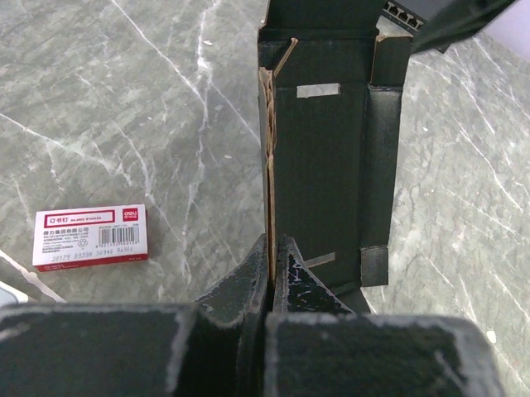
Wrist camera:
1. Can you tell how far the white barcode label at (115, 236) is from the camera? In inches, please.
9.6 inches.
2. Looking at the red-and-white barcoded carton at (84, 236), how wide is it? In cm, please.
3.9 centimetres.
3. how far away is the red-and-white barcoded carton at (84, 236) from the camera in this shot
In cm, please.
23.8 centimetres.
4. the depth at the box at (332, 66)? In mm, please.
208 millimetres.
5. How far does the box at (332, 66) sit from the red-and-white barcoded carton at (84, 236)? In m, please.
0.195 metres.
